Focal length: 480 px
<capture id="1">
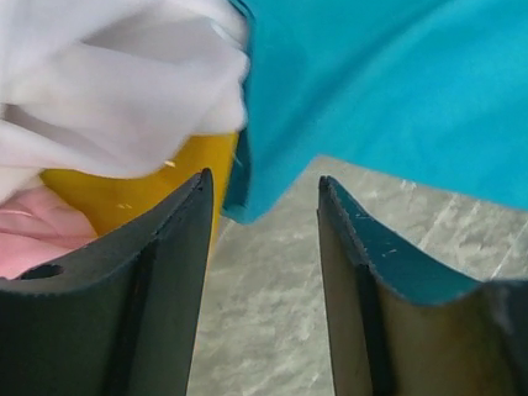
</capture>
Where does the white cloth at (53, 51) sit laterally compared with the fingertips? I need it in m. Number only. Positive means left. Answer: 0.067
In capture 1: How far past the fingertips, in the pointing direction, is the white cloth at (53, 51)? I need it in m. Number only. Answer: 0.032
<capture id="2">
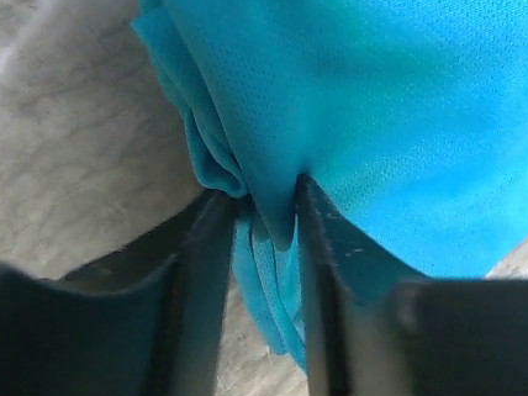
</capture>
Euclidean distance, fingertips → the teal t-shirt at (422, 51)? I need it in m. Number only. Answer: 0.063
